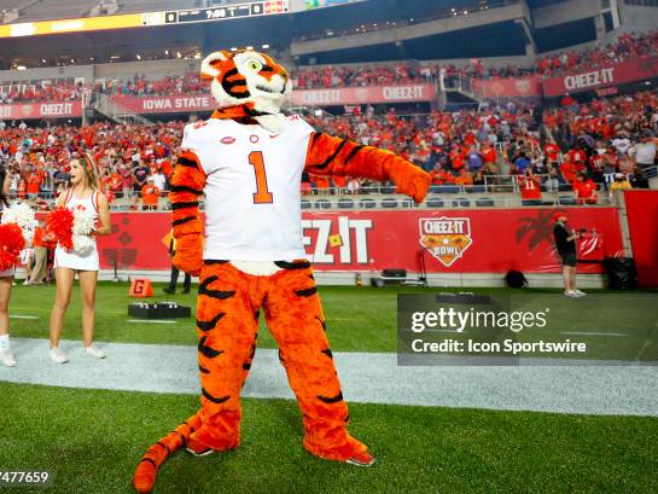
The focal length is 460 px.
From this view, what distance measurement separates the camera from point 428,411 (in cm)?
305

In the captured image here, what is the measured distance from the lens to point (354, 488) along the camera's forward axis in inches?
82.0

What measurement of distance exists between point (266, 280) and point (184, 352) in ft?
9.22

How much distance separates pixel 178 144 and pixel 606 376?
2208 centimetres

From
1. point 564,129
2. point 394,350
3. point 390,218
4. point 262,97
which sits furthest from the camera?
point 564,129

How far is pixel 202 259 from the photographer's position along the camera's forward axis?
8.41 feet

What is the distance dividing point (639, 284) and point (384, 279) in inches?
241

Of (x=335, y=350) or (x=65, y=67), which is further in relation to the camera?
(x=65, y=67)

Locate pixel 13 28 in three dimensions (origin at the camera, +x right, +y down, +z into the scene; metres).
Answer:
(-24.14, -16.74, 35.62)

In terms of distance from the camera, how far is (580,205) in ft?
39.5

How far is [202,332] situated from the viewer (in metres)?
2.42

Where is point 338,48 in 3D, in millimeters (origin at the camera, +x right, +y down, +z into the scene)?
(686, -14102, 33029)

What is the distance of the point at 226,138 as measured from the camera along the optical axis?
8.36 feet

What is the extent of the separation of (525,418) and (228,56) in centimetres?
288

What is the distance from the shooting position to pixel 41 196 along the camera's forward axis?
669 inches

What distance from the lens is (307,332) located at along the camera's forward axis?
2.44m

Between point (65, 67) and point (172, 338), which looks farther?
point (65, 67)

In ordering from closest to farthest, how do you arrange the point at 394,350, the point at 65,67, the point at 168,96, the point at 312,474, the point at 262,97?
1. the point at 312,474
2. the point at 262,97
3. the point at 394,350
4. the point at 168,96
5. the point at 65,67

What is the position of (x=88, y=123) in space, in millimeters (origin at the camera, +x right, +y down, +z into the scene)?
(-15601, -7995, 30170)

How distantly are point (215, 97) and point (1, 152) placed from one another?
1001 inches

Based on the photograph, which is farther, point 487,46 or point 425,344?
point 487,46

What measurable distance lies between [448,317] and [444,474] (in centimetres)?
163

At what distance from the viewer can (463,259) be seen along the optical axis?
483 inches
